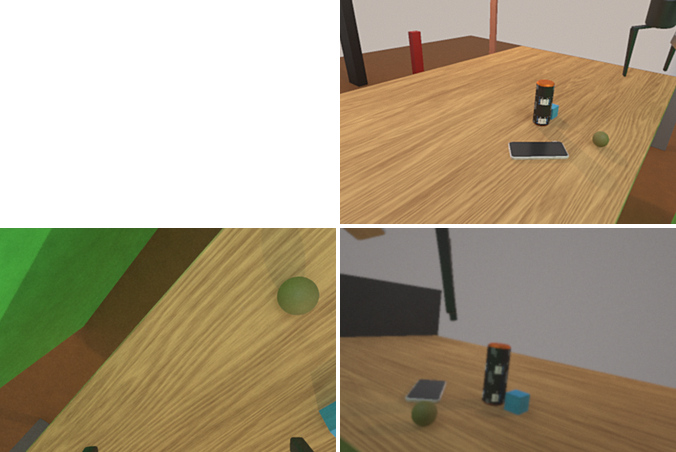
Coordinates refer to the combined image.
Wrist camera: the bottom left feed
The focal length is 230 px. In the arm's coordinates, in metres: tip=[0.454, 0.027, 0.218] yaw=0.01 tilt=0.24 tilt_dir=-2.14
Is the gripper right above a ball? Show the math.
Ball: at (298, 295)
Where the gripper would land: (208, 318)
Offset right in the image ≈ 0.093 m
Offset up in the image ≈ 0.042 m
Image right, in the arm's axes = (cos(yaw), sin(yaw)) = (cos(0.01), sin(0.01)) = (1.000, 0.010)
Image up, in the arm's axes = (-sin(yaw), cos(yaw)) = (-0.010, 1.000)
Move = offset right × image right + offset up × image up = 0.093 × (1.000, 0.010) + 0.042 × (-0.010, 1.000) = (0.093, 0.043) m
Goal = tip + move = (0.454, 0.027) + (0.093, 0.043) = (0.547, 0.070) m
Distance to move = √(0.093² + 0.043²) = 0.102 m
Lined up (within 0.02 m)? 0.102 ≥ 0.02, so no
